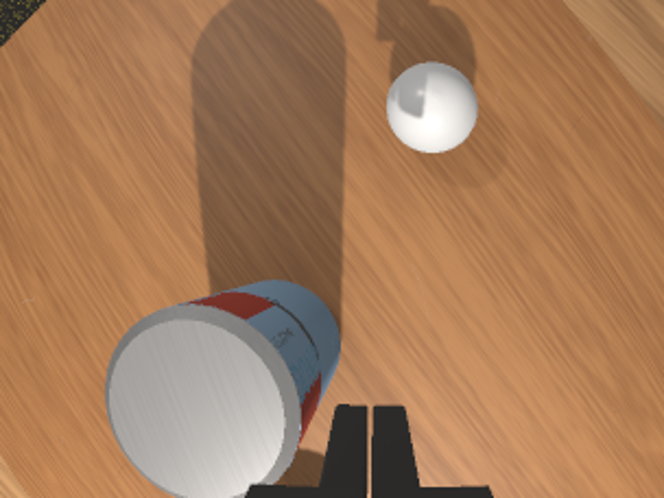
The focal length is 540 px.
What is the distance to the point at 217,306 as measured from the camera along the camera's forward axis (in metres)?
0.161

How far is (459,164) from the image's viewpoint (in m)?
0.265

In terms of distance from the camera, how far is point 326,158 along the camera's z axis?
27.3 cm

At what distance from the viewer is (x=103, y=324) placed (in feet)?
0.949

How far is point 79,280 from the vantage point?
0.291m

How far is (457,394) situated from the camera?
0.266 metres

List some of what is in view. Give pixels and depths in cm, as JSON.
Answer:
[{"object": "ball", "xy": [431, 108], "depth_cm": 22.5}, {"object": "can", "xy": [221, 389], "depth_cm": 15.4}]

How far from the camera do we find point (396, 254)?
26.9 centimetres

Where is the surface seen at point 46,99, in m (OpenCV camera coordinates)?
(-0.175, -0.091, 0.293)

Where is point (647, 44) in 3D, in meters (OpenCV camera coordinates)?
(0.173, -0.115, 0.251)

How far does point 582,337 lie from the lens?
25.8cm
